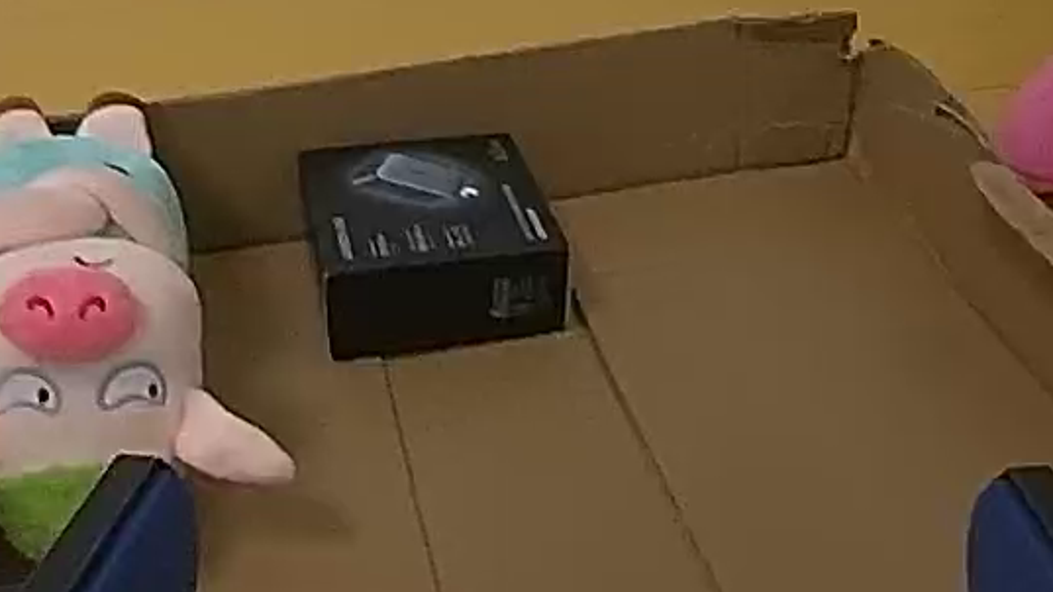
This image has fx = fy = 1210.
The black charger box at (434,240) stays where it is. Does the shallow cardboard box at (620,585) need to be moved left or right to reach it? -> left
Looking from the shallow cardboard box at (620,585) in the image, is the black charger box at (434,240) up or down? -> up
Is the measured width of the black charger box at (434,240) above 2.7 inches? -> yes
